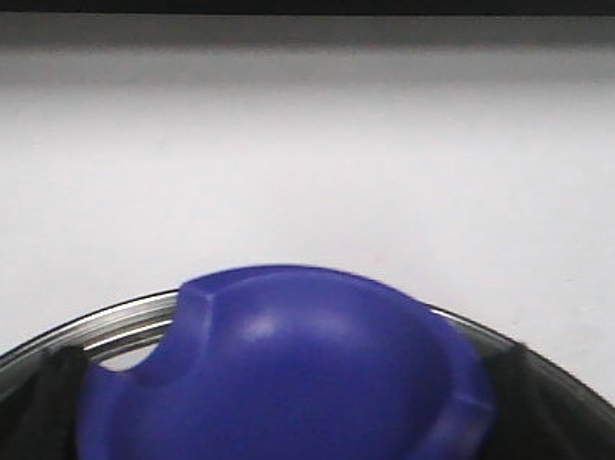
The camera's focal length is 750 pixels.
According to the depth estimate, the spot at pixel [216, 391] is 12.0 centimetres from the camera.
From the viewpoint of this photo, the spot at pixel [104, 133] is 37.0 centimetres away.
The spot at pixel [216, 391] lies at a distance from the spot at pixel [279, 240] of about 29.8 centimetres.
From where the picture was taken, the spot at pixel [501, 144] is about 41.8 centimetres away.
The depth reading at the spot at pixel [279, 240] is 41.6 centimetres.
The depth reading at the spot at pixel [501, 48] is 39.4 centimetres.
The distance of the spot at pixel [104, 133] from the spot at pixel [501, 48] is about 20.9 centimetres.
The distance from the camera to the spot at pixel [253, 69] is 37.2 centimetres.
